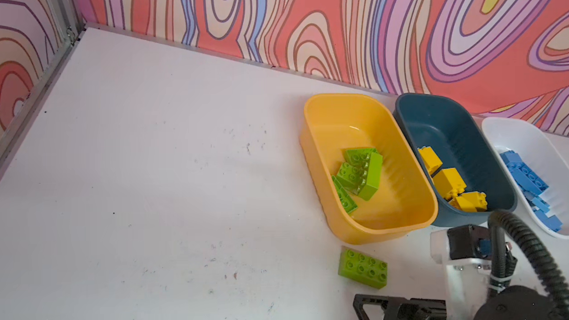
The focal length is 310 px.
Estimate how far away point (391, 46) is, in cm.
62.2
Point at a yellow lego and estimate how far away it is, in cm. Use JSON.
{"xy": [450, 184], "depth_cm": 52.3}
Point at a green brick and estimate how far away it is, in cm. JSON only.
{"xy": [362, 267], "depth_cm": 41.7}
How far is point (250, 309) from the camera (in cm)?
37.8
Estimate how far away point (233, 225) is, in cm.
42.8
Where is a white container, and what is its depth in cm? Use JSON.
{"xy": [510, 134], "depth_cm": 63.6}
